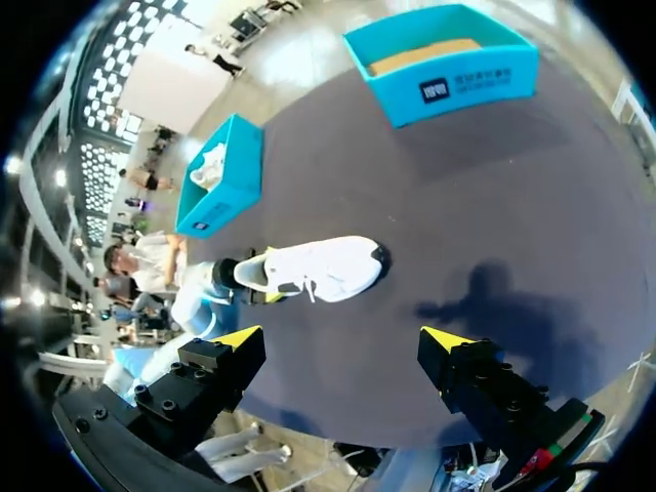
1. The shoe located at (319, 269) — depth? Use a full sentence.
The range from the camera to the shoe located at (319, 269) is 34.4cm.
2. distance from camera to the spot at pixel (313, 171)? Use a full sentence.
The distance between the camera and the spot at pixel (313, 171) comes out to 48.7cm.
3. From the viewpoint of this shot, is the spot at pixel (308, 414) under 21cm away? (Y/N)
N
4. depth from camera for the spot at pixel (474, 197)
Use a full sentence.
The spot at pixel (474, 197) appears at a camera distance of 30.7cm.
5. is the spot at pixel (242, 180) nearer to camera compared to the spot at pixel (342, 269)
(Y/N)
N
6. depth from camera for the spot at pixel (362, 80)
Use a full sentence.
The camera sees the spot at pixel (362, 80) at a depth of 46.0cm.
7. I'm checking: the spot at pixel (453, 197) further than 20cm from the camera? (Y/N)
Y
